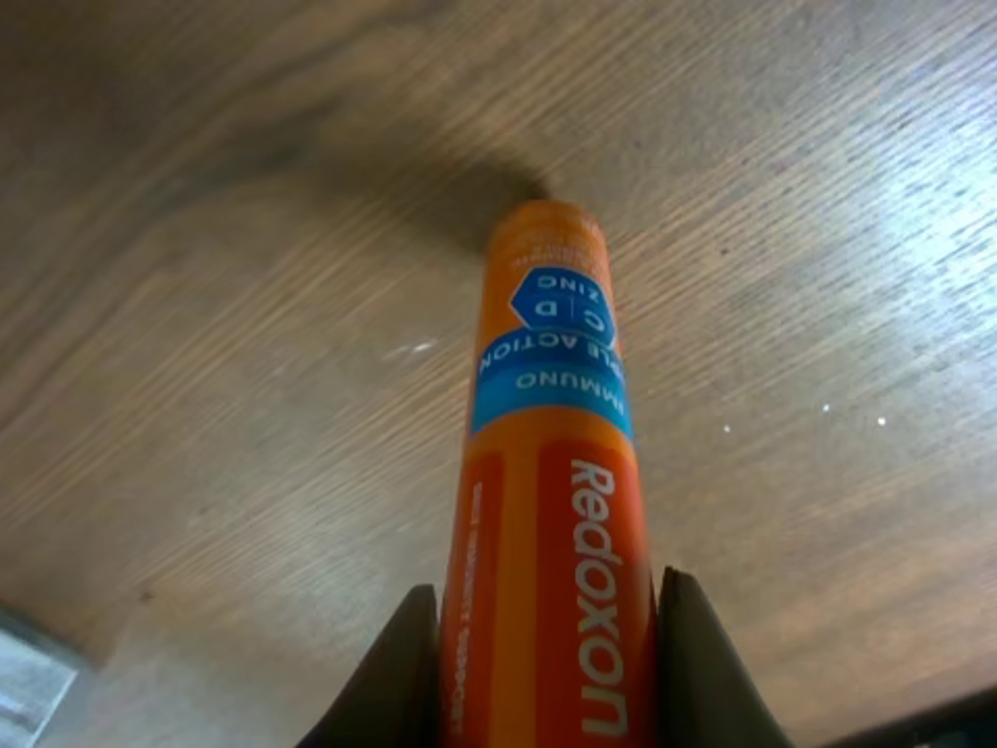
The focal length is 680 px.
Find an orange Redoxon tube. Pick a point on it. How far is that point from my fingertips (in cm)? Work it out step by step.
Where the fingertips would meet: pixel (507, 619), depth ≈ 9.5 cm
Orange Redoxon tube: pixel (547, 499), depth ≈ 8.3 cm
Ahead = object depth − fingertip depth = 8.3 − 9.5 = -1.2 cm
Right of the fingertips ≈ 0.5 cm
Down from the fingertips ≈ -1.9 cm
Distance = √(ahead² + right² + down²) = √((-1.2)² + 0.5² + (-1.9)²) = 2.3 cm
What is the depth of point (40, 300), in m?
0.18
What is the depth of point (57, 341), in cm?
19.2
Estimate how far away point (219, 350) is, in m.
0.19
